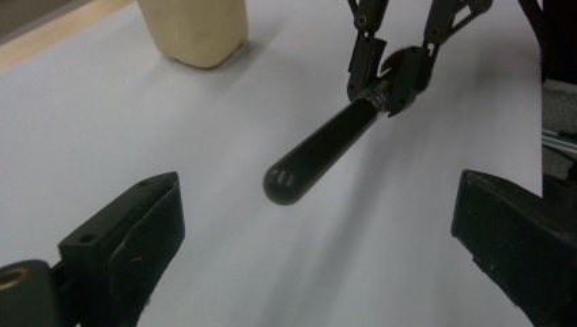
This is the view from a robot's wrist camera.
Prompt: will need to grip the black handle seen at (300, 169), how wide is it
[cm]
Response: ~1.5 cm

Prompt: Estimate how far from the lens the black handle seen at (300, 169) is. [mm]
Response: ~111 mm

